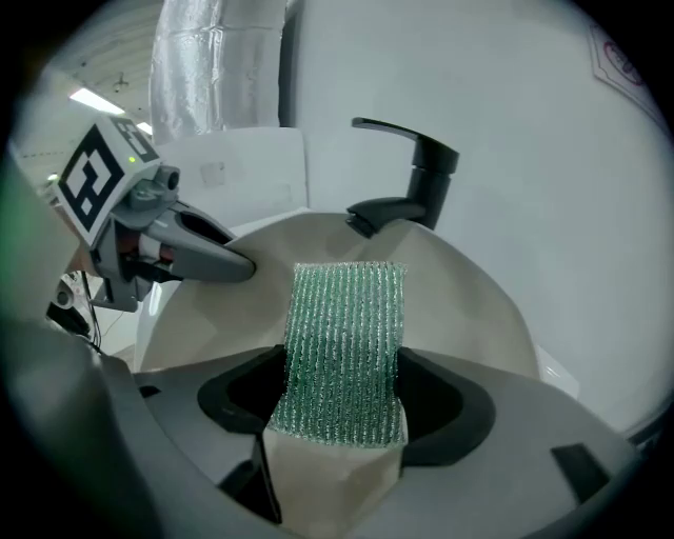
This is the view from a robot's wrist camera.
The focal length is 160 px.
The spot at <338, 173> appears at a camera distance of 35 cm.
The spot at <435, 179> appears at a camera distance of 12 cm.
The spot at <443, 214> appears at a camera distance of 21 cm.
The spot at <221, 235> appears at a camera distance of 15 cm.
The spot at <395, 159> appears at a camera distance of 24 cm.
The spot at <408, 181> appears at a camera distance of 24 cm.
